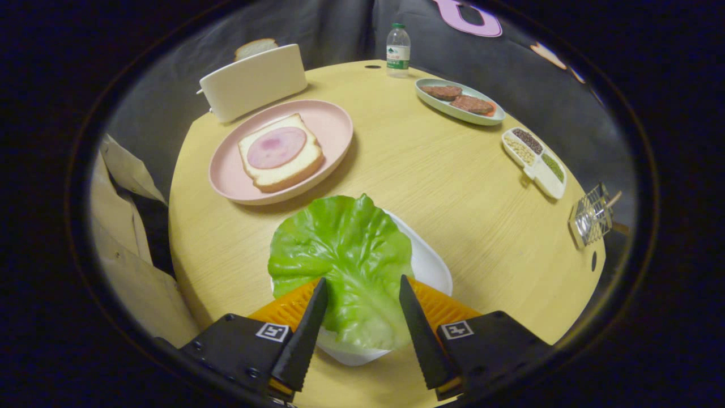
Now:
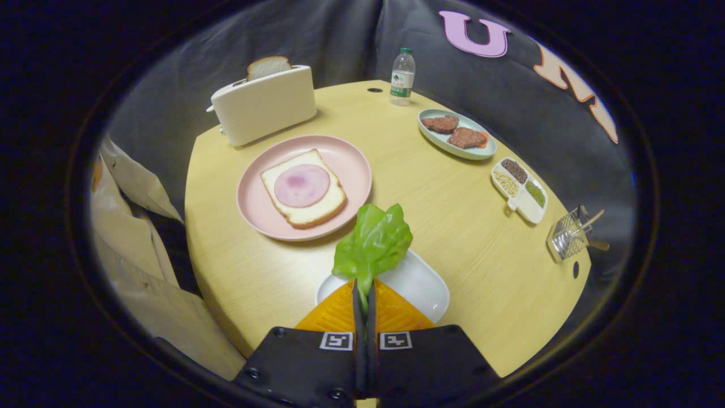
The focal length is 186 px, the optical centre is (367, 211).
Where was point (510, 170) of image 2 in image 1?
[522, 139]
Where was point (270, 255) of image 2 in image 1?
[235, 224]
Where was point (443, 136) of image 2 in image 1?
[444, 101]
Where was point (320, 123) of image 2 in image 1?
[311, 94]
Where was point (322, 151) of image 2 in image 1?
[304, 115]
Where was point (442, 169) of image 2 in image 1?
[444, 132]
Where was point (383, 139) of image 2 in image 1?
[376, 104]
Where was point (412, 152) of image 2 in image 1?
[408, 115]
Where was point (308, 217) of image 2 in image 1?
[276, 177]
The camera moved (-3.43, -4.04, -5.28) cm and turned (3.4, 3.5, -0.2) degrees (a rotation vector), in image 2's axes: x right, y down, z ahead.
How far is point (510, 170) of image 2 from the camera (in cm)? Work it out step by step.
Match in image 1: (522, 139)
Lens distortion: too large to triangulate
Depth ≈ 31.0 cm
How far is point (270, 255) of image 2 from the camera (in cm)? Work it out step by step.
Match in image 1: (235, 224)
Lens distortion: too large to triangulate
Depth ≈ 22.1 cm
